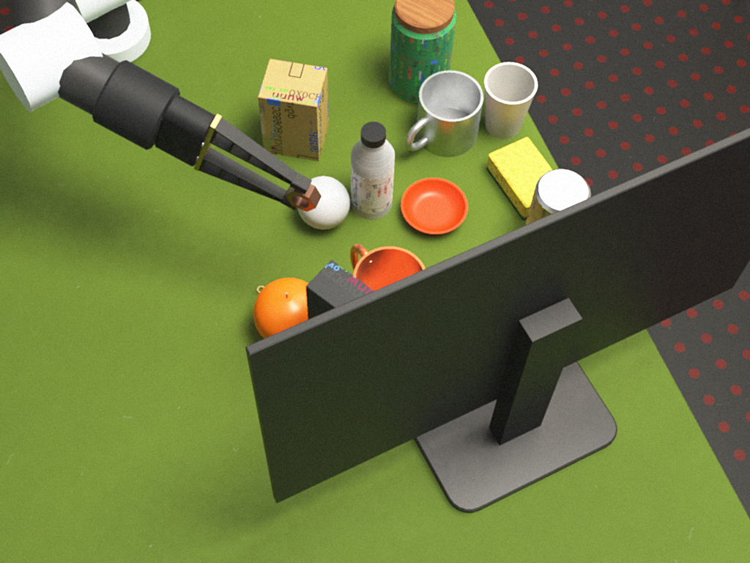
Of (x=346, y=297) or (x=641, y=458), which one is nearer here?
(x=346, y=297)

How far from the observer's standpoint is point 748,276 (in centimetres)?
222.2

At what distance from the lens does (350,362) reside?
96.2 cm

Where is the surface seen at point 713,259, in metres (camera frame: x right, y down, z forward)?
(0.359, -0.024, 1.192)

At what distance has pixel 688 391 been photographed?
2.098 m

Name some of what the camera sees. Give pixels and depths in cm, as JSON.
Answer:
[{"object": "ball", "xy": [328, 205], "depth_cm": 138.8}, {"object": "mug", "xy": [449, 104], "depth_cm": 152.7}]

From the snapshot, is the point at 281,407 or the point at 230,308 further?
the point at 230,308

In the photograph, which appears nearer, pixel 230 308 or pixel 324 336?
pixel 324 336

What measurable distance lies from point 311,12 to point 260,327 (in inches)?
21.09

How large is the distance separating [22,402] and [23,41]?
423mm

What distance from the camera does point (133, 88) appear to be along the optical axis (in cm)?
117.3

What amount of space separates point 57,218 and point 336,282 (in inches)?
17.62

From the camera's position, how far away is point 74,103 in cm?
119.4

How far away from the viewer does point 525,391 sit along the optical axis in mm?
1170

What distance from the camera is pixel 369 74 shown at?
61.60 inches

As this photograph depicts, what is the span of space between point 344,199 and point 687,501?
1.774 ft

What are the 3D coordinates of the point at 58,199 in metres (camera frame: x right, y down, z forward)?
(-0.410, -0.106, 1.454)

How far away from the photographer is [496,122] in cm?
148.1
